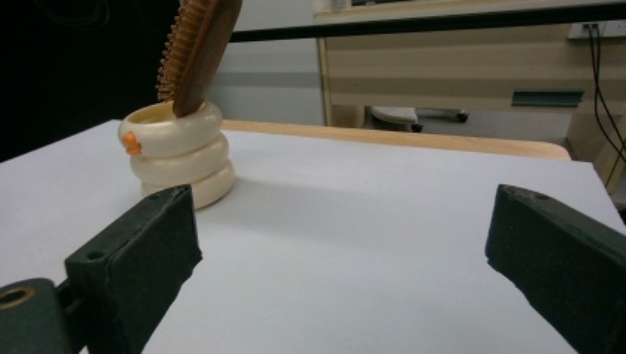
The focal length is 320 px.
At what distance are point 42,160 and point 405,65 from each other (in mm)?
1258

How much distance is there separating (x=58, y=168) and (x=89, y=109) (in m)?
1.13

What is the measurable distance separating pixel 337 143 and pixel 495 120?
1.89 meters

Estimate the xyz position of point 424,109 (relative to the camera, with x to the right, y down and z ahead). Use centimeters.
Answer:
(71.9, -42.8, 205.2)

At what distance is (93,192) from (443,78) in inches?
51.14

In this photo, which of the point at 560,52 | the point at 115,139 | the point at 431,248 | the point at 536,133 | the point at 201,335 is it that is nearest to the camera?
the point at 201,335

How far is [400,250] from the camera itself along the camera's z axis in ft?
0.86

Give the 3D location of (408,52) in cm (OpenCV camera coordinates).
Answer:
(39.5, -51.3, 131.8)

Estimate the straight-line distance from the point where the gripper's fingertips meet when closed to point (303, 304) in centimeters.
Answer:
14.0

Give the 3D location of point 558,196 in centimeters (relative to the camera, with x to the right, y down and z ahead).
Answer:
(23.2, 1.9, 29.9)

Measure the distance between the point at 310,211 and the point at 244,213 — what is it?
69mm

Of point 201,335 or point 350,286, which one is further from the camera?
point 350,286

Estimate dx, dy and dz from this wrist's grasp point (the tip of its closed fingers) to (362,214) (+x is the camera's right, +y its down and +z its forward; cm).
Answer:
(3.9, 3.0, 19.6)

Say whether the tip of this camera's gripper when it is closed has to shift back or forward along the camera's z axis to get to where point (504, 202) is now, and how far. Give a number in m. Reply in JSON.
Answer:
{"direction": "back", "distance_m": 0.027}

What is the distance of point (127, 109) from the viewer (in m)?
1.53

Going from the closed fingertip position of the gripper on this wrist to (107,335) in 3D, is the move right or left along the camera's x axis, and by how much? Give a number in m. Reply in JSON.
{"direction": "left", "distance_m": 0.049}

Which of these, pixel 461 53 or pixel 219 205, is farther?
pixel 461 53

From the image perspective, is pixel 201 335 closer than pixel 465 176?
Yes

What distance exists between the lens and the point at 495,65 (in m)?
1.21

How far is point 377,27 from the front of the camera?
1.03m

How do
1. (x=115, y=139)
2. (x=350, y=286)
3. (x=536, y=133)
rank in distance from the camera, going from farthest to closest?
1. (x=536, y=133)
2. (x=115, y=139)
3. (x=350, y=286)

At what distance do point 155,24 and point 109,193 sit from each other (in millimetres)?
1335

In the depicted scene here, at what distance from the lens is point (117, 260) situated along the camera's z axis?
0.06m

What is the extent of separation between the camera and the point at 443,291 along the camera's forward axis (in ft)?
0.73

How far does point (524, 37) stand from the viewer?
1.13 meters

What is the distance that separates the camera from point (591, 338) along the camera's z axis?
64 mm

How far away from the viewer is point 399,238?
273 mm
